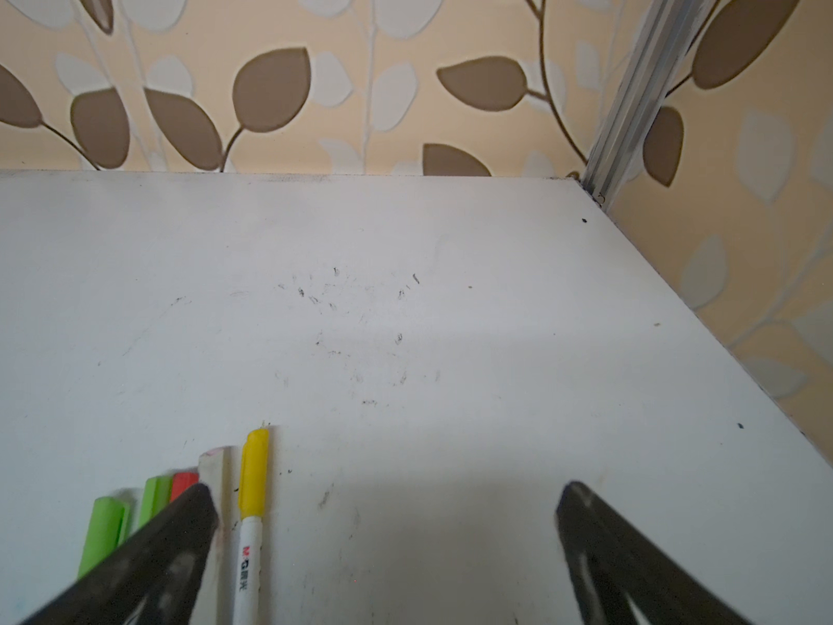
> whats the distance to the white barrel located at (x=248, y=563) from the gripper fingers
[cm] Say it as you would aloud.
eleven centimetres
